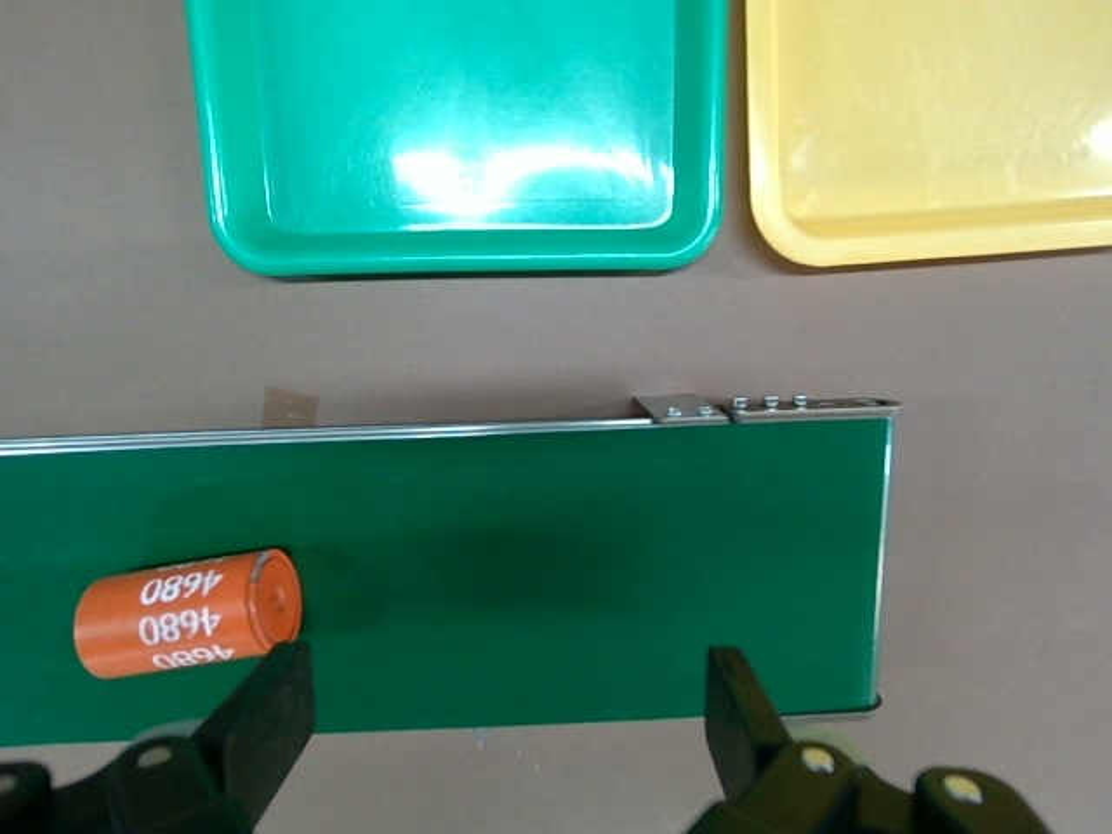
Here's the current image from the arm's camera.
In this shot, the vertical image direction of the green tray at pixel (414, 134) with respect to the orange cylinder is up.
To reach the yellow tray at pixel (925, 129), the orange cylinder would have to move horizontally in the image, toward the right.
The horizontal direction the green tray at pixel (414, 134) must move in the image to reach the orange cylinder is left.
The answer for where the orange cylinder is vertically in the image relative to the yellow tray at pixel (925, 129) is down.
